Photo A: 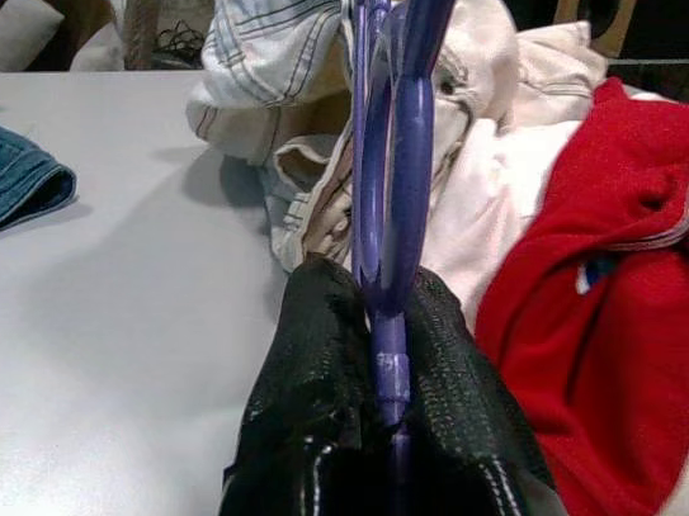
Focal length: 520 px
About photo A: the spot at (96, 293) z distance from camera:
26.3 cm
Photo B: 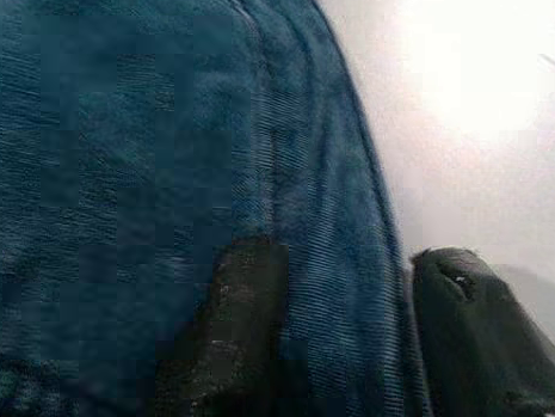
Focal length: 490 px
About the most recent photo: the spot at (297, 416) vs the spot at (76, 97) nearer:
the spot at (297, 416)
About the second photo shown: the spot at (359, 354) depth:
9.1 cm
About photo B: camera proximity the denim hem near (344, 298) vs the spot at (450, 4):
the denim hem near (344, 298)
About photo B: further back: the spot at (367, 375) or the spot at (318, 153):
the spot at (318, 153)
